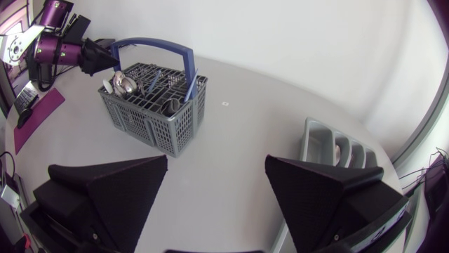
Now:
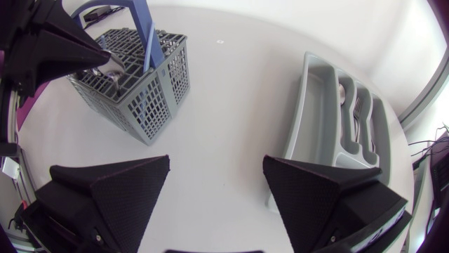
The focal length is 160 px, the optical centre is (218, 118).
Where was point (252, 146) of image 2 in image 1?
[256, 213]
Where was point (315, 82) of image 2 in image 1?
[313, 144]
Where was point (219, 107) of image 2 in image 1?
[227, 177]
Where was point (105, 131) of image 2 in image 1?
hidden
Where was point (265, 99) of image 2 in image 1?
hidden
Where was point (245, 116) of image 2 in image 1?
[251, 185]
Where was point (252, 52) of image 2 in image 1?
[257, 115]
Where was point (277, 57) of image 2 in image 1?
[279, 121]
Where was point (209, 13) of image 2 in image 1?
[214, 65]
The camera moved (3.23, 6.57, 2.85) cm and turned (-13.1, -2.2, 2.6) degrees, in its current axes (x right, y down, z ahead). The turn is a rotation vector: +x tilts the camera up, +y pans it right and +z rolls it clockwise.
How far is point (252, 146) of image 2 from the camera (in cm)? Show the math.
Same point in image 1: (256, 213)
Lens distortion: too large to triangulate
Depth by eye: about 25.5 cm
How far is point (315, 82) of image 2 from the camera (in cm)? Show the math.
Same point in image 1: (313, 144)
Lens distortion: too large to triangulate
Depth by eye: about 34.9 cm
